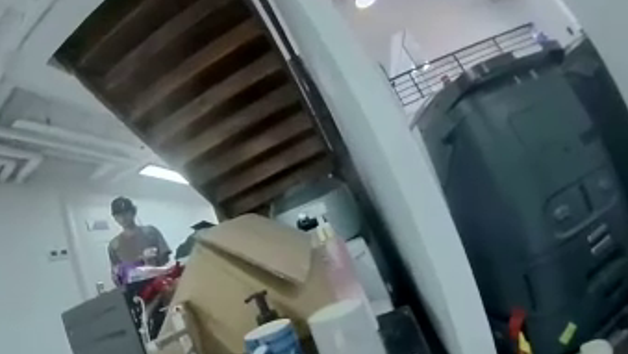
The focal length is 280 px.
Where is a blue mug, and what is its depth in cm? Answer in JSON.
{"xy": [269, 341], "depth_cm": 36.7}
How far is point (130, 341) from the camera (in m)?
0.90
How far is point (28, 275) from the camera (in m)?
1.91
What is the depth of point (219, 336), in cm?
65.6
